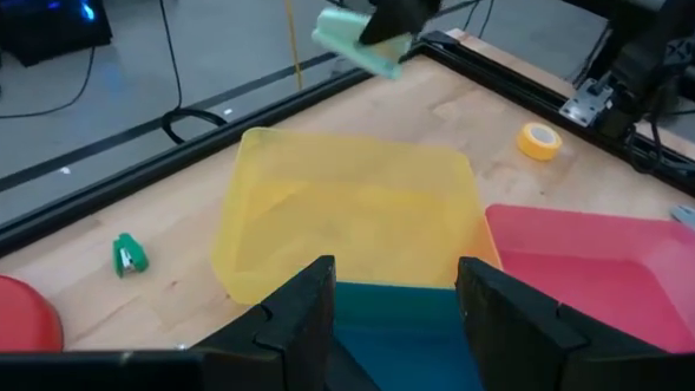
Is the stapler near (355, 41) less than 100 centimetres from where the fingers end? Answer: yes
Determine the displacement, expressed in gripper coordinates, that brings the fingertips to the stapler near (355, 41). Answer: 1.5 centimetres left, then 7.8 centimetres up, then 39.5 centimetres forward
